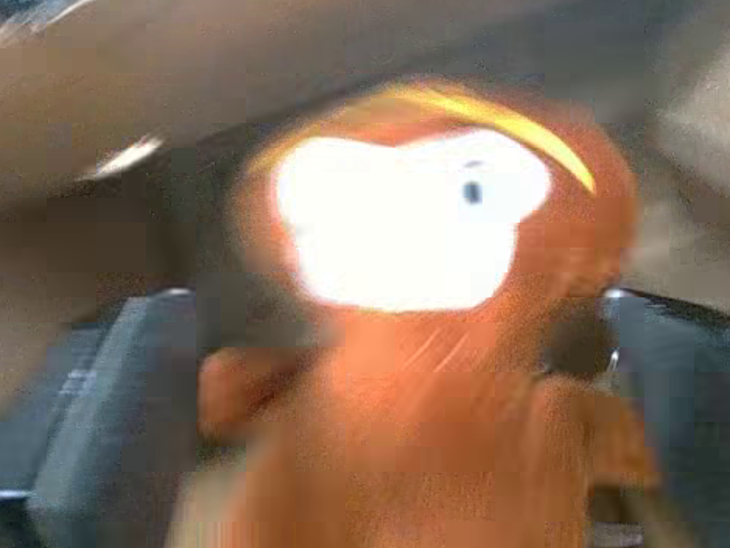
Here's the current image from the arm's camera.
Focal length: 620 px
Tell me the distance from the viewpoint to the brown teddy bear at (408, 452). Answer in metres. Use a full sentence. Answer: The distance from the camera to the brown teddy bear at (408, 452) is 0.110 metres.
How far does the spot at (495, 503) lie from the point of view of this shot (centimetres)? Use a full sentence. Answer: From where the picture was taken, the spot at (495, 503) is about 10.8 centimetres away.
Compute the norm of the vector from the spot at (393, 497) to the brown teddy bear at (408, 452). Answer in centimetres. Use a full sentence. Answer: A string stretched from the spot at (393, 497) to the brown teddy bear at (408, 452) would measure 0.8 centimetres.
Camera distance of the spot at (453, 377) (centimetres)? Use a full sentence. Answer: From where the picture was taken, the spot at (453, 377) is about 11.4 centimetres away.
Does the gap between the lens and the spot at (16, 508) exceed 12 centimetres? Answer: no
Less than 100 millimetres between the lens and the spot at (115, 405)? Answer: yes
